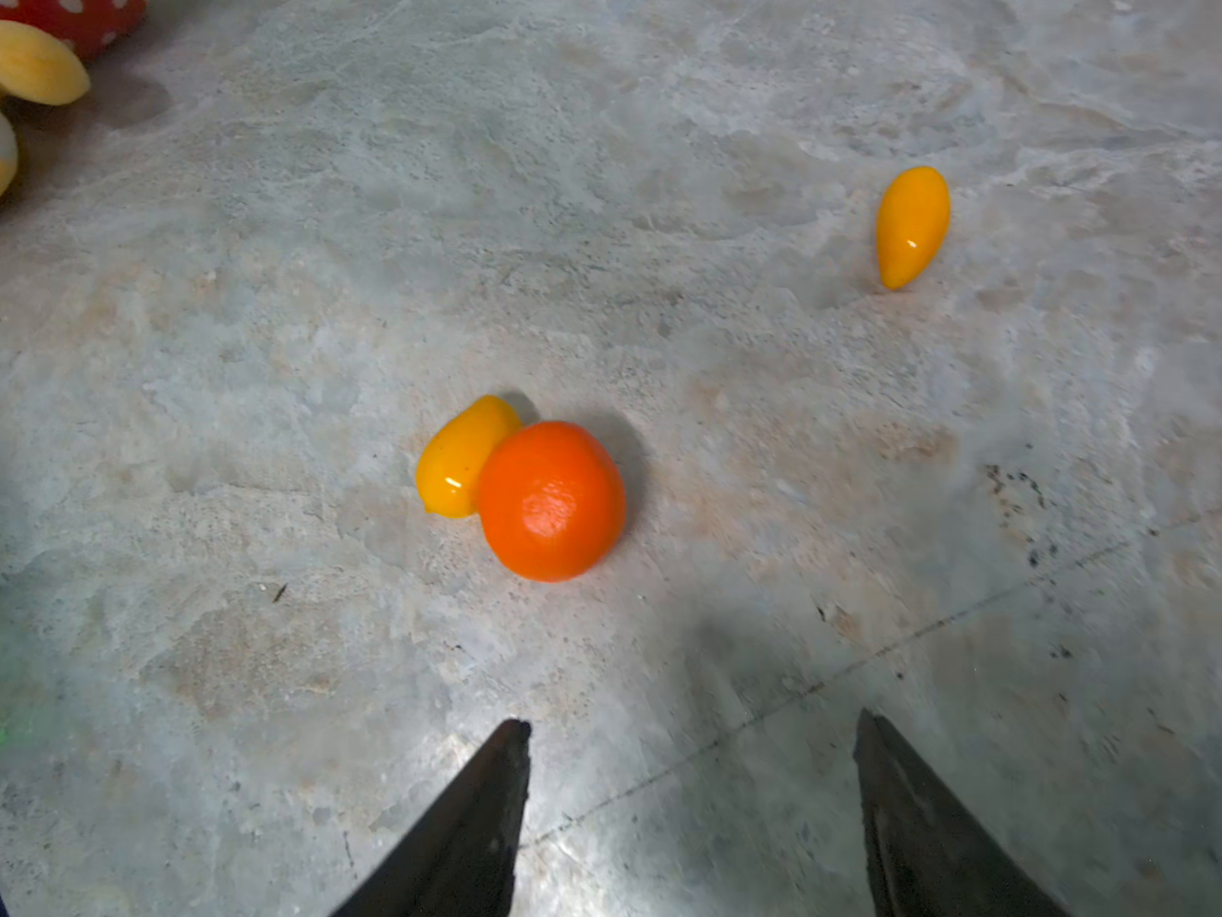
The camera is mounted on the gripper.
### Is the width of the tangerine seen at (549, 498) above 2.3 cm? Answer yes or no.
yes

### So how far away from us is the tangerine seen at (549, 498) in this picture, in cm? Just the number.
14.2

